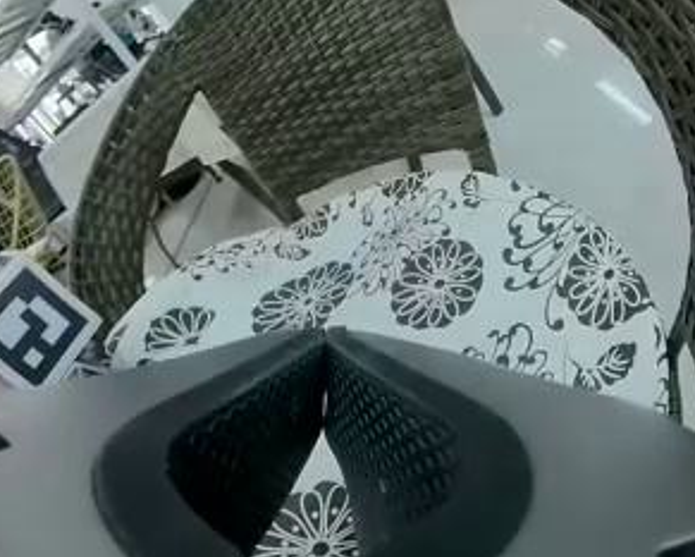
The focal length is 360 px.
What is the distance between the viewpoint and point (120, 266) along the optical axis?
348 mm

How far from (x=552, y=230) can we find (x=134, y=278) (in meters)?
0.39

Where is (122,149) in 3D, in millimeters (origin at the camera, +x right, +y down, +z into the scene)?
(-243, -124, 330)

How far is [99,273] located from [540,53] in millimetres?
1284

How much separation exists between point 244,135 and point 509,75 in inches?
39.04

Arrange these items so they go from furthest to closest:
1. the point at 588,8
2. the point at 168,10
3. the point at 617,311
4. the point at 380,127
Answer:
the point at 168,10, the point at 380,127, the point at 617,311, the point at 588,8

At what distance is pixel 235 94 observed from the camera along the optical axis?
1.076ft

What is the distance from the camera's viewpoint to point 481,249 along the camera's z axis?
0.29 meters

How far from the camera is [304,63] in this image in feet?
0.96

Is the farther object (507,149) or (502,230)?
(507,149)

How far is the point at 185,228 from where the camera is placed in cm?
152.8

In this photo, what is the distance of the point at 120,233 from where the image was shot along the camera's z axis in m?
0.35

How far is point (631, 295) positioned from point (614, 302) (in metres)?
0.01

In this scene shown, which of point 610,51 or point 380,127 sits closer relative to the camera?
point 380,127

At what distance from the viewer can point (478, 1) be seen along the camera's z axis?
1338 mm

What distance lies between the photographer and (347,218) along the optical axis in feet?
1.25

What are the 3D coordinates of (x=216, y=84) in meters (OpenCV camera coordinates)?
(-0.140, -0.194, 0.322)

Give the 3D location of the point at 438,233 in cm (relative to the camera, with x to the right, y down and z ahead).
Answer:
(7.9, -3.7, 31.3)

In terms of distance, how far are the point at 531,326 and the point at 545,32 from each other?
126.0 centimetres

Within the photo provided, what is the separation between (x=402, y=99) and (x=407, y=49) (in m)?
0.05

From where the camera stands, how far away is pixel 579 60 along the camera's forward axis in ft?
2.72

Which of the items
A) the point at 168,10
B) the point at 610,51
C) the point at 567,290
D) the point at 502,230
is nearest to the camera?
the point at 567,290

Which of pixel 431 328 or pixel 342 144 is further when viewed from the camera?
pixel 342 144
